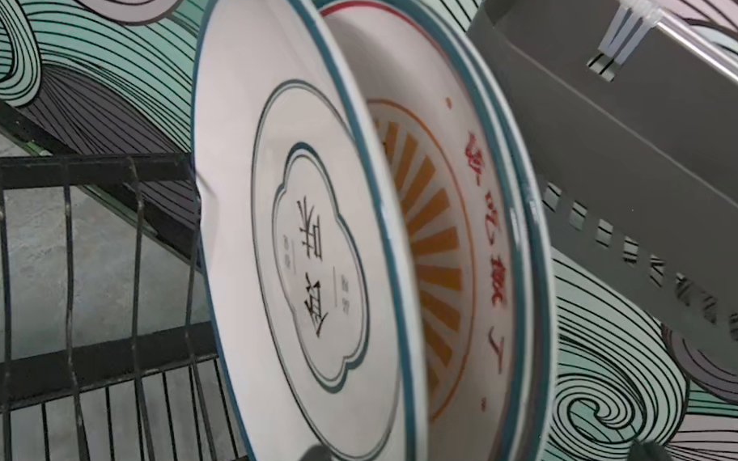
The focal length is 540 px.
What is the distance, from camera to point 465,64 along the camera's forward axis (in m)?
0.152

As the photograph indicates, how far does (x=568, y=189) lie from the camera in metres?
0.198

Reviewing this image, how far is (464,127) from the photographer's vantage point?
0.162m

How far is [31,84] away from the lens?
58.9 centimetres

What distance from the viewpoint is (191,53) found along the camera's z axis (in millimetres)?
477

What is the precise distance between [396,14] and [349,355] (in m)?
0.108

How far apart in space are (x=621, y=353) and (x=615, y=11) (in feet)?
0.933

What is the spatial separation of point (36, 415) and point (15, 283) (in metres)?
0.106

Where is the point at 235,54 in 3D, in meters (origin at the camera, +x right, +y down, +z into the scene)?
(-0.048, -0.063, 0.213)

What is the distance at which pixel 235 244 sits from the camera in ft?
0.876

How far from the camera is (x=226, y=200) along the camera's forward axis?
0.262m

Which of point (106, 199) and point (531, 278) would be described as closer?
point (531, 278)

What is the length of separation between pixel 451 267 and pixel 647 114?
0.179 meters

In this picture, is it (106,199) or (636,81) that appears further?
(106,199)

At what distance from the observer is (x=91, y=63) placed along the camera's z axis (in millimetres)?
537

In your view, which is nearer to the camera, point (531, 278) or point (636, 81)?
point (531, 278)

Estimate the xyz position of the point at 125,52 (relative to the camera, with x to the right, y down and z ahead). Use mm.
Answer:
(-203, -147, 510)
